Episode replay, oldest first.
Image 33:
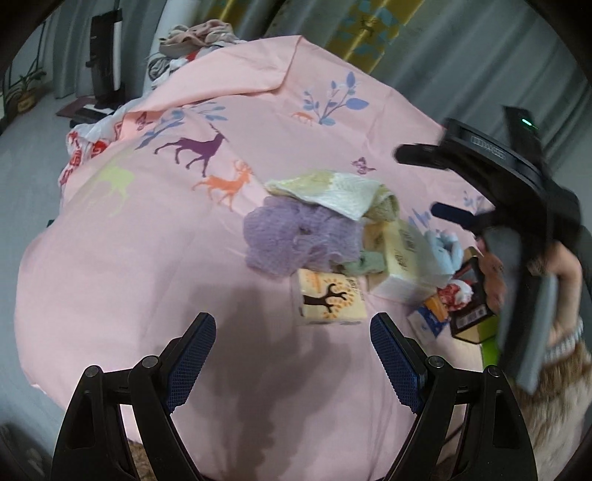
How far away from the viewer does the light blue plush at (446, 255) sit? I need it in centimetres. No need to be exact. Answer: 28
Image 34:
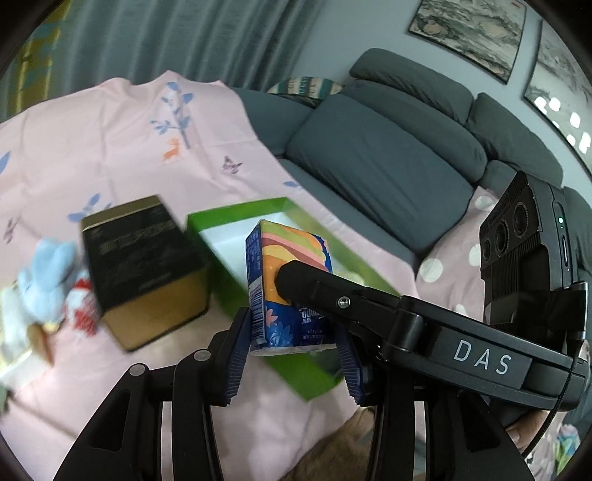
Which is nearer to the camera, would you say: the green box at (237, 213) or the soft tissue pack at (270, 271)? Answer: soft tissue pack
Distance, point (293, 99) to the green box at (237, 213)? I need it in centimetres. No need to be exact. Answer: 84
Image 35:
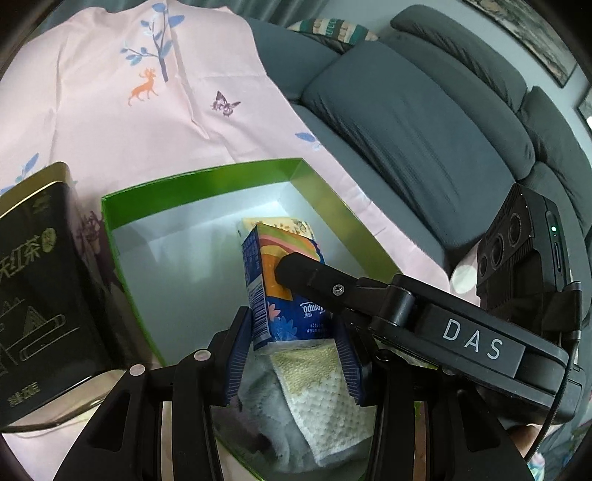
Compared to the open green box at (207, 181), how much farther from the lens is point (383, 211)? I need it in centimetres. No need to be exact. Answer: 27
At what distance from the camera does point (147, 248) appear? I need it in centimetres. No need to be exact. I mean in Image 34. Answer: 19
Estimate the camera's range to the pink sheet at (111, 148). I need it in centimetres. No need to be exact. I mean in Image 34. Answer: 37
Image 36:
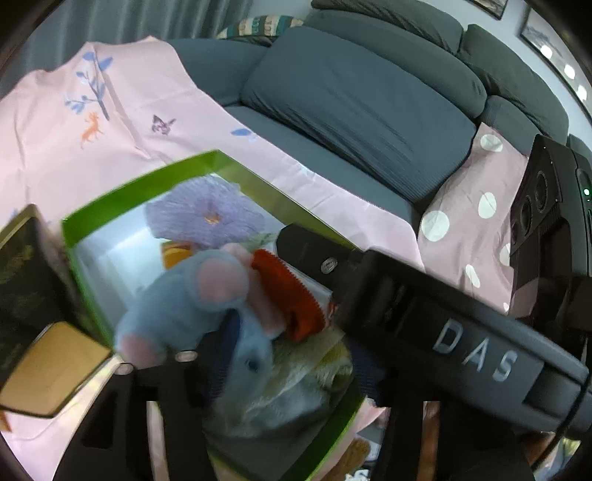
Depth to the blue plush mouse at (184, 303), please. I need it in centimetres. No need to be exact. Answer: 10
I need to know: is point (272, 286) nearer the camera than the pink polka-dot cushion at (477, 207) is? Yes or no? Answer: yes
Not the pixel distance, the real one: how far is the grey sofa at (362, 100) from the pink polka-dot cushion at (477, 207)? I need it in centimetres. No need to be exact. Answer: 38
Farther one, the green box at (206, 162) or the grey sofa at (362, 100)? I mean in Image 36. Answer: grey sofa
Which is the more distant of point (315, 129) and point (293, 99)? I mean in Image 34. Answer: point (293, 99)
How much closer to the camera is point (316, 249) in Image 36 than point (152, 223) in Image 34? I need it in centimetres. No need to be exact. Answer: 12
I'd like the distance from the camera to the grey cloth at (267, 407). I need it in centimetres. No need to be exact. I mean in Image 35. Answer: 13
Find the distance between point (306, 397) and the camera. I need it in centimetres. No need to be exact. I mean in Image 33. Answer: 16
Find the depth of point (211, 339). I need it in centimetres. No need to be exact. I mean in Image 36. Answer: 9
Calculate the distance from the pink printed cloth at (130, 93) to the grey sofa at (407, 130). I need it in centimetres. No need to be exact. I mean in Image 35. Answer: 60
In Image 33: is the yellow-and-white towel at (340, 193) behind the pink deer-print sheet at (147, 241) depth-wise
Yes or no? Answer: yes
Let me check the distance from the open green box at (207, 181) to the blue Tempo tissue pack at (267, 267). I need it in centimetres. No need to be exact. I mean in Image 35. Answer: 10
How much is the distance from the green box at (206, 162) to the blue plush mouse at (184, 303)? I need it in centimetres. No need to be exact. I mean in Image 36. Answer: 20
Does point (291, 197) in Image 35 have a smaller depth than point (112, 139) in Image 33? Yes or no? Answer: yes
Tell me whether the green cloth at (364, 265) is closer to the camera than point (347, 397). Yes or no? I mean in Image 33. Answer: no
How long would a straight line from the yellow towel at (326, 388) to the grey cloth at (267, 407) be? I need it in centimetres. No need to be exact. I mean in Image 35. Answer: 4
